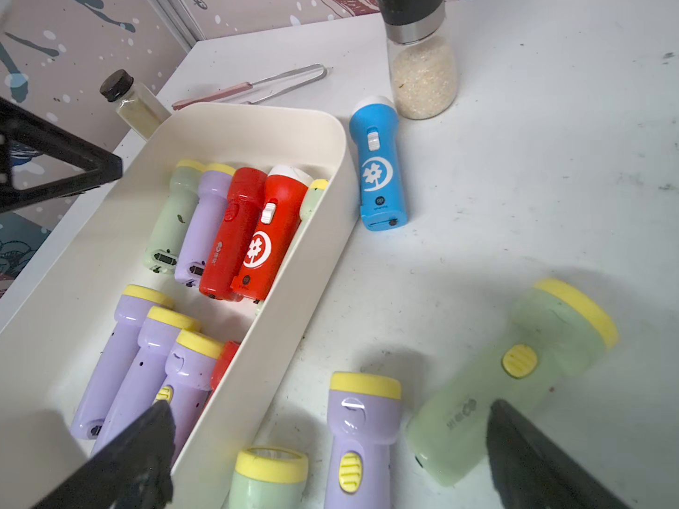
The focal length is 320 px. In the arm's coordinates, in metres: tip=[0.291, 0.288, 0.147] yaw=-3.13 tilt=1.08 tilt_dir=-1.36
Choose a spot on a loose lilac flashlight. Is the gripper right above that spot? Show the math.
Loose lilac flashlight: at (362, 426)
Spot straight below the gripper: (397, 437)
Gap right in the picture ~ -0.017 m
Gap up in the picture ~ 0.004 m
Picture right, in the arm's axes = (cos(yaw), sin(yaw)) = (cos(-3.13), sin(-3.13)) = (-1.000, -0.012)
Picture up, in the arm's axes = (-sin(yaw), cos(yaw)) = (0.012, -1.000)
Move = gap right * picture right + gap up * picture up = -0.017 * (-1.000, -0.012) + 0.004 * (0.012, -1.000) = (0.017, -0.004) m
Goal = tip + move = (0.291, 0.288) + (0.017, -0.004) = (0.308, 0.284) m
Distance to move = sqrt(0.017**2 + (-0.004)**2) = 0.017 m
Lined up (within 0.02 m)? 0.017 < 0.02, so yes
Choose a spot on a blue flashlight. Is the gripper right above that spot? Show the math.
Blue flashlight: at (377, 174)
Spot straight below the gripper: (397, 437)
Gap right in the picture ~ 0.004 m
Gap up in the picture ~ 0.179 m
Picture right, in the arm's axes = (cos(yaw), sin(yaw)) = (cos(-3.13), sin(-3.13)) = (-1.000, -0.012)
Picture up, in the arm's axes = (-sin(yaw), cos(yaw)) = (0.012, -1.000)
Move = gap right * picture right + gap up * picture up = 0.004 * (-1.000, -0.012) + 0.179 * (0.012, -1.000) = (-0.002, -0.179) m
Goal = tip + move = (0.291, 0.288) + (-0.002, -0.179) = (0.289, 0.109) m
Distance to move = sqrt((-0.002)**2 + (-0.179)**2) = 0.179 m
Lined up (within 0.02 m)? 0.179 >= 0.02, so no
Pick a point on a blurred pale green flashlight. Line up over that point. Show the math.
Blurred pale green flashlight: at (510, 377)
Spot straight below the gripper: (397, 437)
Gap right in the picture ~ 0.064 m
Gap up in the picture ~ 0.024 m
Picture right, in the arm's axes = (cos(yaw), sin(yaw)) = (cos(-3.13), sin(-3.13)) = (-1.000, -0.012)
Picture up, in the arm's axes = (-sin(yaw), cos(yaw)) = (0.012, -1.000)
Move = gap right * picture right + gap up * picture up = 0.064 * (-1.000, -0.012) + 0.024 * (0.012, -1.000) = (-0.064, -0.025) m
Goal = tip + move = (0.291, 0.288) + (-0.064, -0.025) = (0.227, 0.263) m
Distance to move = sqrt((-0.064)**2 + (-0.025)**2) = 0.069 m
Lined up already (within 0.02 m)? 0.069 >= 0.02, so no
